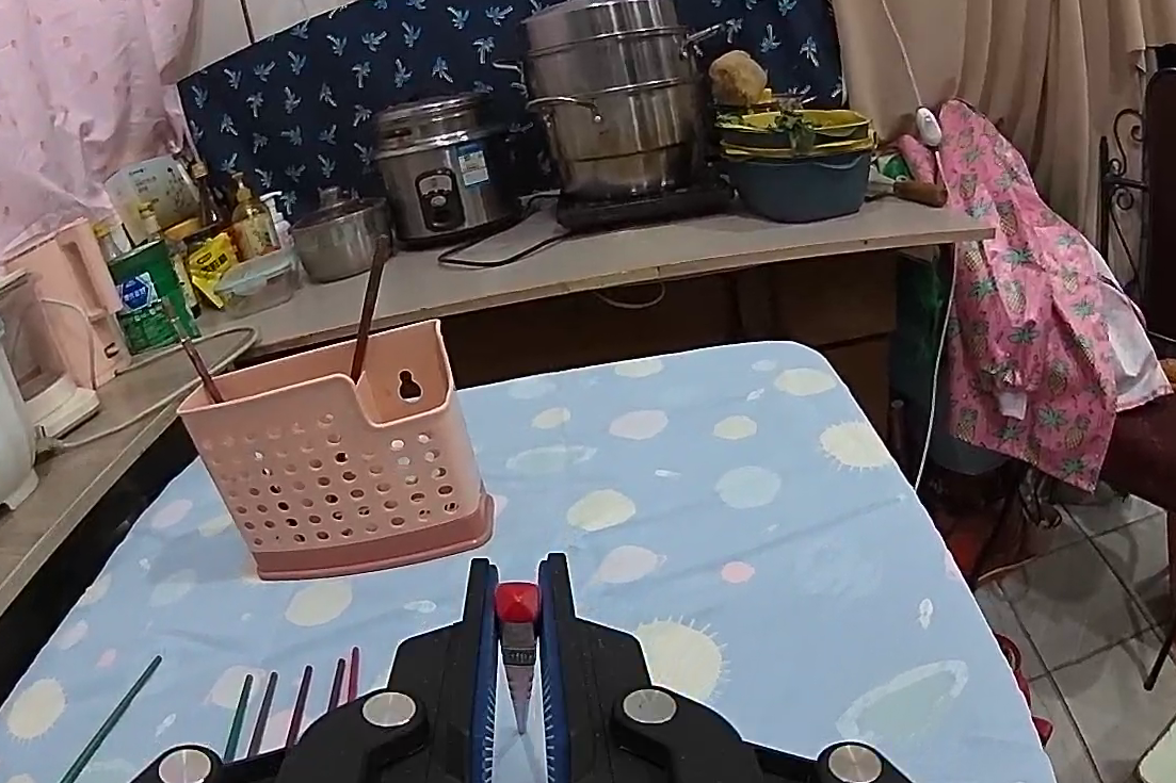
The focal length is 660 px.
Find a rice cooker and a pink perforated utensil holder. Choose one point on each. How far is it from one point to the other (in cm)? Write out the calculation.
Rice cooker: pixel (442, 161), depth ≈ 105.5 cm
Pink perforated utensil holder: pixel (336, 477), depth ≈ 42.0 cm
Difference in the image plane ≈ 47.3 cm
Depth difference = 105.5 - 42.0 = 63.5 cm
Straight-line distance = √(difference in the image plane² + depth difference²) = √(47.3² + 63.5²) = 79.2 cm
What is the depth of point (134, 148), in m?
1.174
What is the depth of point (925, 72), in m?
0.961
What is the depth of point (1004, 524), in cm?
106.7
